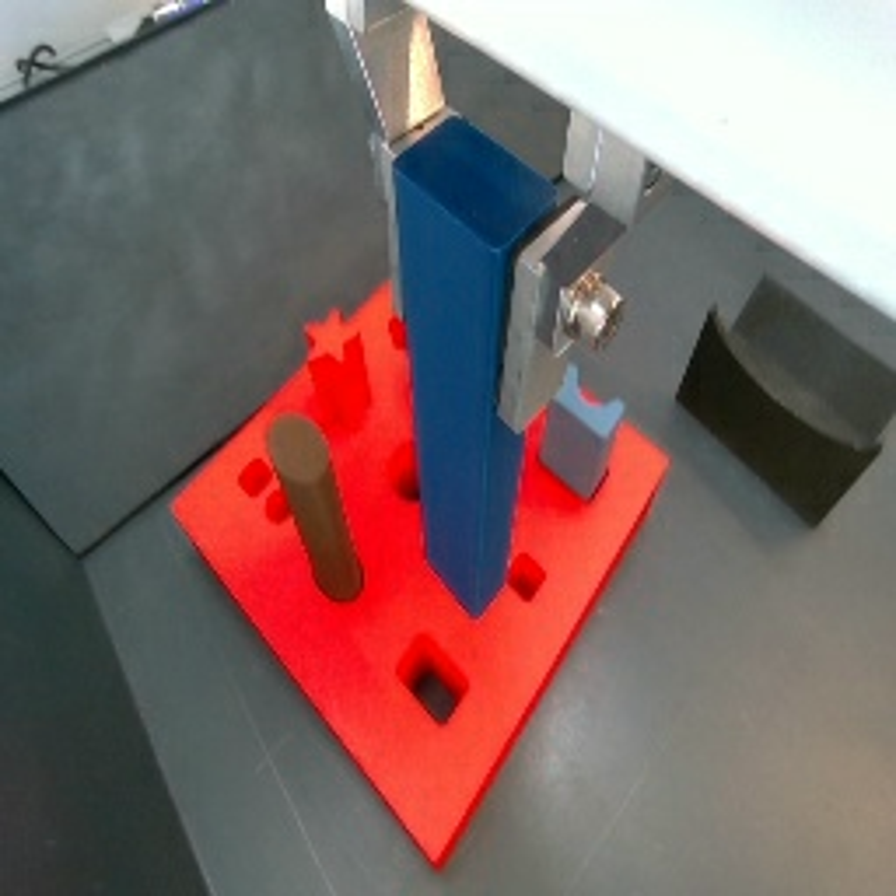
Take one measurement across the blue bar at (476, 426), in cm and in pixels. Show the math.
True span ≈ 16.2 cm
Endpoints: (476, 131), (476, 614)
Apparent span = 614 - 131 = 483 px
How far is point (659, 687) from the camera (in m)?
0.340
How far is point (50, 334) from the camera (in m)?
0.368
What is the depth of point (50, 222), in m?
0.363
